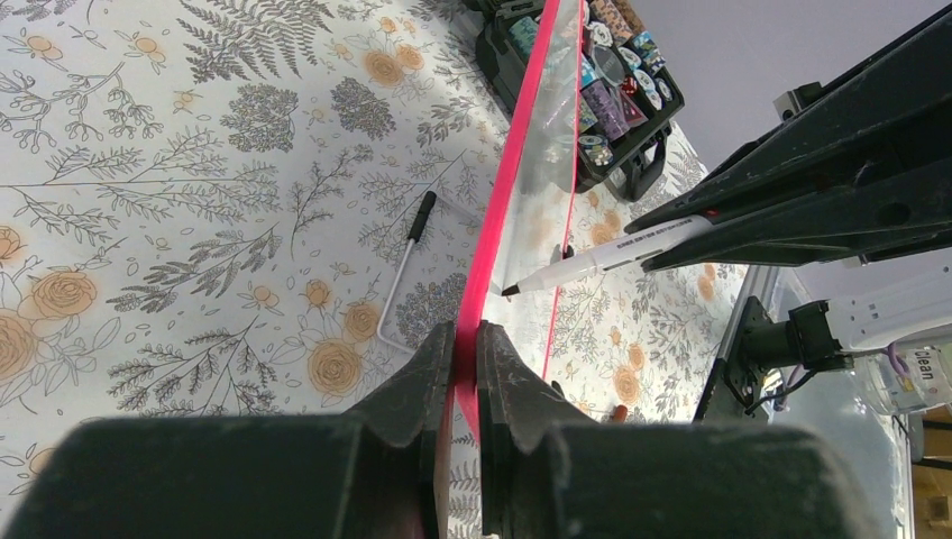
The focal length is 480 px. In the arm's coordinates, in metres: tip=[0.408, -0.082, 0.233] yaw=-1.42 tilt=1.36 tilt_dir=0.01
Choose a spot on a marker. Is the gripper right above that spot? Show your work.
Marker: at (649, 241)
Spot straight below the gripper: (284, 420)
Gap right in the picture ≈ 0.062 m
Gap up in the picture ≈ 0.041 m
Picture right, in the arm's axes = (cos(yaw), sin(yaw)) = (cos(-1.42), sin(-1.42)) = (0.150, -0.989)
Picture up, in the arm's axes = (-sin(yaw), cos(yaw)) = (0.989, 0.150)
Move = gap right · picture right + gap up · picture up = 0.062 · (0.150, -0.989) + 0.041 · (0.989, 0.150) = (0.050, -0.055) m
Target = tip + move = (0.408, -0.082) + (0.050, -0.055) = (0.458, -0.137) m
Length of the move = √(0.050² + (-0.055)²) = 0.074 m
Lined up (within 0.02 m)? 0.074 ≥ 0.02, so no
